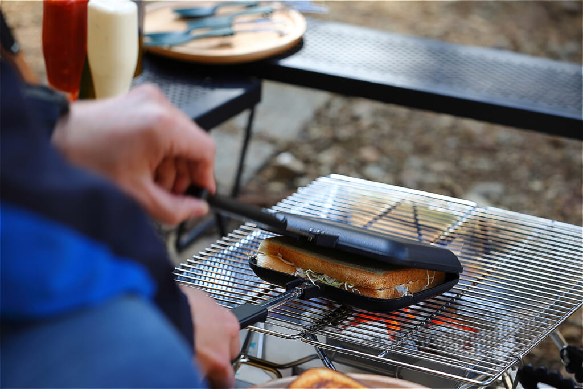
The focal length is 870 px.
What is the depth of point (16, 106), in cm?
44.4
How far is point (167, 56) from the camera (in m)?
0.981
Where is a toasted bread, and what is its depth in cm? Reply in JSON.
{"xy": [345, 269], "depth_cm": 66.1}
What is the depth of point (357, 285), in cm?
65.4
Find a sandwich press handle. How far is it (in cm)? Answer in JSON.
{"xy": [239, 210], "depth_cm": 55.0}
